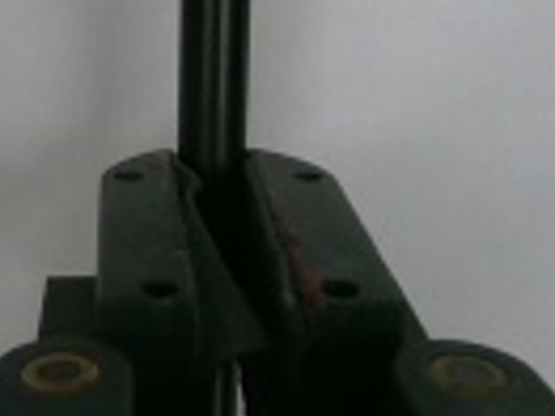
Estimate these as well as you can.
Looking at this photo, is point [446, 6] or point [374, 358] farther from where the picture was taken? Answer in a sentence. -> Point [446, 6] sits farther back.
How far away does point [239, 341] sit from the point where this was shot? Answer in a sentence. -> Point [239, 341] sits about 84 mm away.
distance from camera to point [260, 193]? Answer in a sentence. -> The camera is 91 mm from point [260, 193].
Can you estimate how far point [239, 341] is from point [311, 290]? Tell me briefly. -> Roughly 10 mm.
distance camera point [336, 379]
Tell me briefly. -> Depth: 78 mm.
